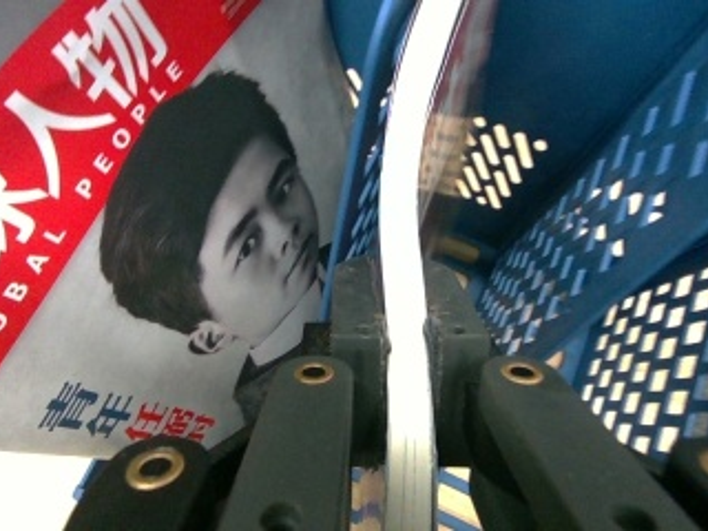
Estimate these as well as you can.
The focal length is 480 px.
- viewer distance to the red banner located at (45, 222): 14 cm.
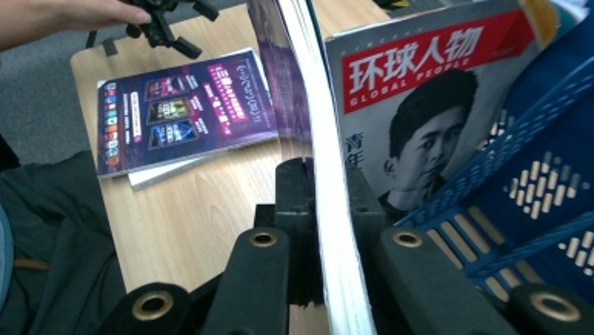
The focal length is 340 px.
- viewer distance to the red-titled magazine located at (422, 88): 30 cm.
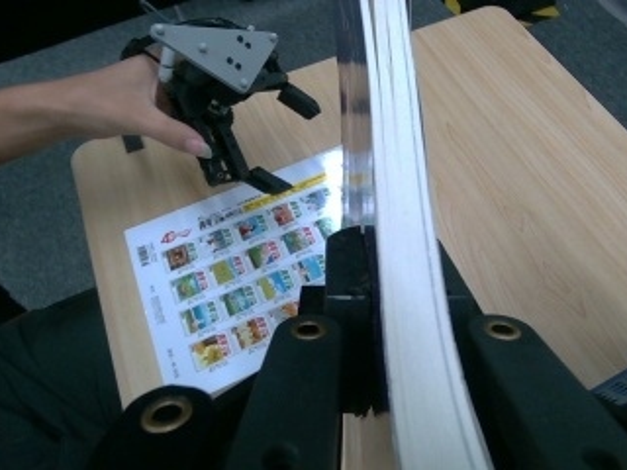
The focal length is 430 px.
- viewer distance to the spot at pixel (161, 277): 41 cm.
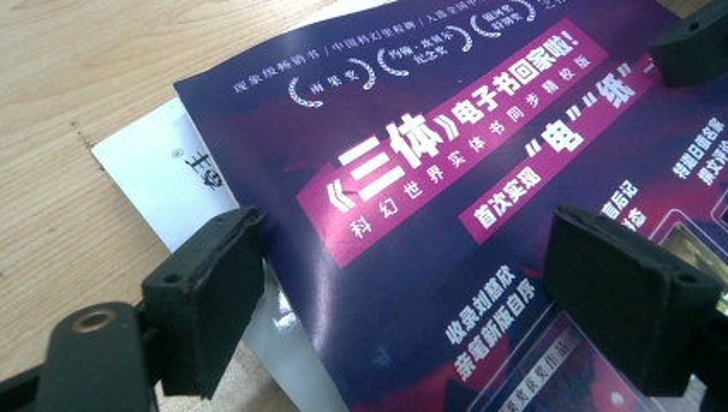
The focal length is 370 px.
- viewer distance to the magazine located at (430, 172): 10 cm.
